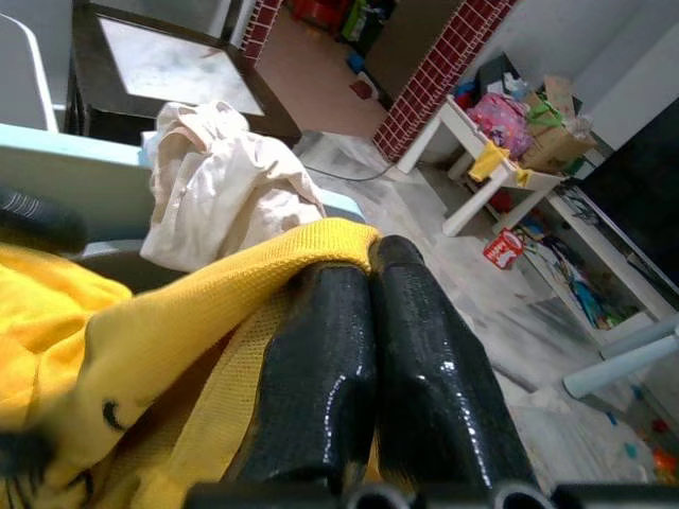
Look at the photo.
the depth at the surface at (474, 15) (m)? 1.649
Find the distance between the surface at (68, 168) and the camera. In m, please. 0.338
I'd like to know how much farther the surface at (74, 138) is than the surface at (211, 381) from where the camera is. In m, please. 0.252
What's the range from the camera to the surface at (192, 207) (m)? 0.358
What's the camera's distance to the surface at (362, 282) (m)? 0.075
What's the camera depth reading for the surface at (109, 239) (m)? 0.394
Measure the surface at (362, 282) to the surface at (74, 138), straight line. In m, please. 0.360
What's the spatial distance between the surface at (211, 381) and the surface at (68, 168) (m)? 0.319
